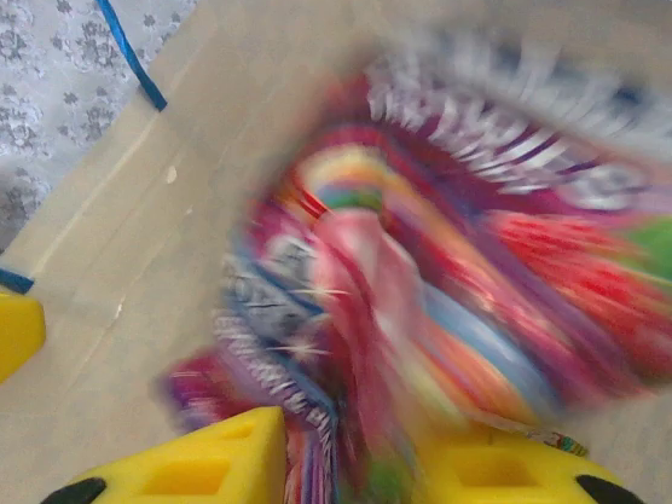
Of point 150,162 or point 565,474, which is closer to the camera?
point 565,474

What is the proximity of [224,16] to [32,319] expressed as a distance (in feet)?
0.394

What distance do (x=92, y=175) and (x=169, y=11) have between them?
17.11 inches

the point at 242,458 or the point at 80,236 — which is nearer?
the point at 242,458

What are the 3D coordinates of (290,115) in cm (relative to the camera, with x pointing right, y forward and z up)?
(-2.1, 21.3, 6.2)

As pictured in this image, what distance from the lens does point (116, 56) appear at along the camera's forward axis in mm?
489

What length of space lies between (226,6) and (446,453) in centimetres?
16.2

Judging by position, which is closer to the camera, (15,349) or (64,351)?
(15,349)

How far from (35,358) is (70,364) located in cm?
1.4

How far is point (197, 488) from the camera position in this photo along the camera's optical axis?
0.072m

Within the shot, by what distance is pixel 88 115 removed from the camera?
500 mm

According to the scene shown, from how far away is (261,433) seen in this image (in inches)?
3.06

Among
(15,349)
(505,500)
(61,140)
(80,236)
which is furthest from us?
(61,140)

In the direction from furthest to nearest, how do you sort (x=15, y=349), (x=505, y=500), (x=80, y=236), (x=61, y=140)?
(x=61, y=140)
(x=80, y=236)
(x=15, y=349)
(x=505, y=500)

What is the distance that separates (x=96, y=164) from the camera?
156 mm

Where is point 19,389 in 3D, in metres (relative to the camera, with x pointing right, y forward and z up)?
(-0.106, 0.157, -0.046)

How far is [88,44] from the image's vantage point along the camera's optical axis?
46.2 cm

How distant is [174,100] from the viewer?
0.555 feet

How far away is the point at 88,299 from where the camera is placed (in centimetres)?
17.1

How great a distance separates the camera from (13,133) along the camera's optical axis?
0.454m

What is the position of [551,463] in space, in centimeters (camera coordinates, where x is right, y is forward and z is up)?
(3.0, 6.6, -3.0)

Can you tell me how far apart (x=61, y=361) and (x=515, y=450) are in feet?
0.522

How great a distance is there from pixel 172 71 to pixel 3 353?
0.339 ft
